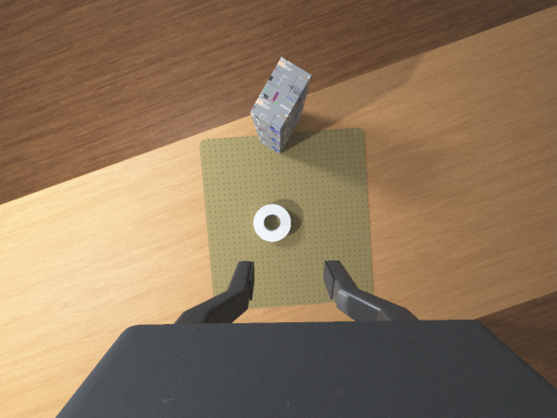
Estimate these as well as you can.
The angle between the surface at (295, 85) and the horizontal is 0°.
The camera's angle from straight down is 3°.
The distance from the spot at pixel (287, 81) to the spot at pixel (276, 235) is 25 cm.
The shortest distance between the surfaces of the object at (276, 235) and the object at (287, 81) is 10 cm.
